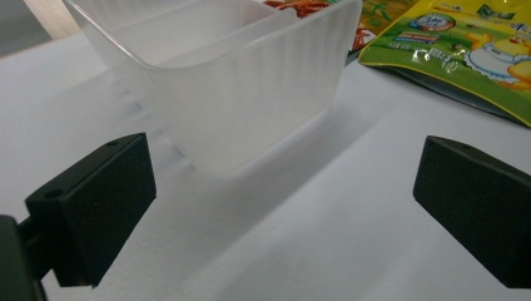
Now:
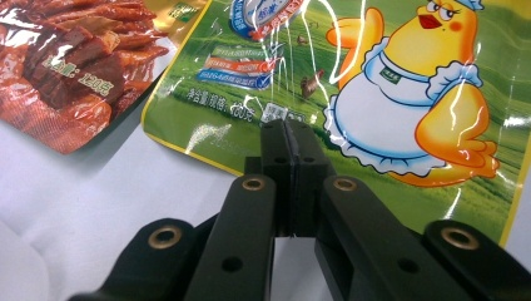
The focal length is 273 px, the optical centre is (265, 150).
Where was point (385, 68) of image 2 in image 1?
[493, 49]
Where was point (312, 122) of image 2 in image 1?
[456, 57]
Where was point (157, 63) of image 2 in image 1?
[365, 38]
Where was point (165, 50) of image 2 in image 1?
[368, 34]
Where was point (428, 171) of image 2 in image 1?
[513, 82]
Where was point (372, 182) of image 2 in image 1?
[484, 83]
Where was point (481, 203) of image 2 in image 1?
out of view
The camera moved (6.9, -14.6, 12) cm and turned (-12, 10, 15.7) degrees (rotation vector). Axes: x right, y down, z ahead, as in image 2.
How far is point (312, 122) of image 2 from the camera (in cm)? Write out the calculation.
Match in image 1: (456, 57)
Lens distortion: small
With the camera's turn undone = (456, 57) rotated by (12, -10, -15.7) degrees = (370, -44)
Parallax in y = -44 − 122 = -166 px
Pixels from centre = -44 − 150 = -194 px
Depth = (focal length × move down − pixels from centre × move ahead) / parallax = (273 × (-14.6) − (-194) × 12) / (-166) = (-3985.8 − (-2328)) / (-166) = -1657.8 / (-166) = 10.0 cm
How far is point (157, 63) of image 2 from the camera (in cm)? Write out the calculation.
Match in image 1: (365, 38)
Lens distortion: small
With the camera's turn undone = (365, 38) rotated by (12, -10, -15.7) degrees = (279, -49)
Parallax in x = 279 − 157 = 122 px
Pixels from centre = 279 − 265 = 14 px
Depth = (focal length × move right − pixels from centre × move ahead) / parallax = (273 × 6.9 − 14 × 12) / 122 = (1883.7 − 168) / 122 = 1715.7 / 122 = 14.1 cm
